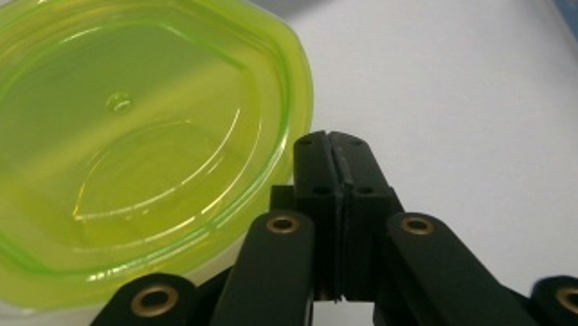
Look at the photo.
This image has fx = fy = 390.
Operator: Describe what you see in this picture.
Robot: A black gripper with its jaws closed is in front of a translucent yellow-green plastic lid on a plain white surface.
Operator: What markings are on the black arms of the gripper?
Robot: Round brass-coloured rings
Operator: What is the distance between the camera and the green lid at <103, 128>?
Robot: 17.0 centimetres.
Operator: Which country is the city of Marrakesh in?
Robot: Marrakesh is in Morocco.
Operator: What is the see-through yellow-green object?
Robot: It looks like a plastic lid, probably on a food container.
